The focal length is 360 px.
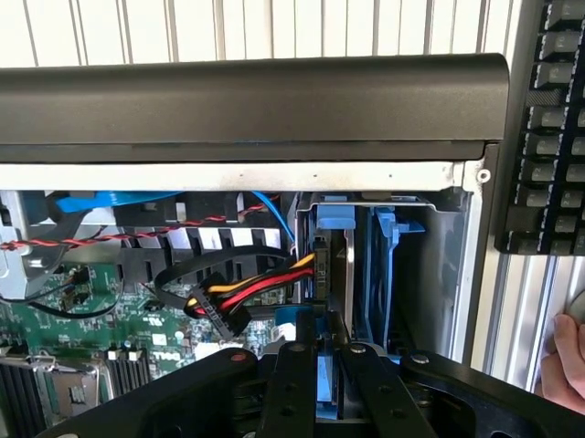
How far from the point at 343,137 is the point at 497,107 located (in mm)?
54

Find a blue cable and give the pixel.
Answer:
(278,215)

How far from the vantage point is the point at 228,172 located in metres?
0.139

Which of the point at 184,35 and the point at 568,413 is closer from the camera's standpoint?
the point at 568,413

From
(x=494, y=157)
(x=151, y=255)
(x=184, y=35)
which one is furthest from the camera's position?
(x=184, y=35)

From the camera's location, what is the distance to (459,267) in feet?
0.499

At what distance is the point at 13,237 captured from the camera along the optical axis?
23.7 cm

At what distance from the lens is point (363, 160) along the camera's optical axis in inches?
5.31

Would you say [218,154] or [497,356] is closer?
[218,154]

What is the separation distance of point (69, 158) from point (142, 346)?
0.259 metres

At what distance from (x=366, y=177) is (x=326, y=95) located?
3.3 centimetres

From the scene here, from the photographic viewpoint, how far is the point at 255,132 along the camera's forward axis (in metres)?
0.133

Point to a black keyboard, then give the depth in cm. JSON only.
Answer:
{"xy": [548, 128], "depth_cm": 25.3}

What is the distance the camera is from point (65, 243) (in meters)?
0.164

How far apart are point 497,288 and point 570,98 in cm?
16.6

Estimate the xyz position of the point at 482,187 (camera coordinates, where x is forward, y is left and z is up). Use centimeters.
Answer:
(13.3, -7.0, 1.3)

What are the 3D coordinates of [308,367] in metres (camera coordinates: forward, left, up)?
(0.093, -0.004, -0.038)

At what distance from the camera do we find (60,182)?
14.8 centimetres

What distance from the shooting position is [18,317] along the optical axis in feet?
1.159
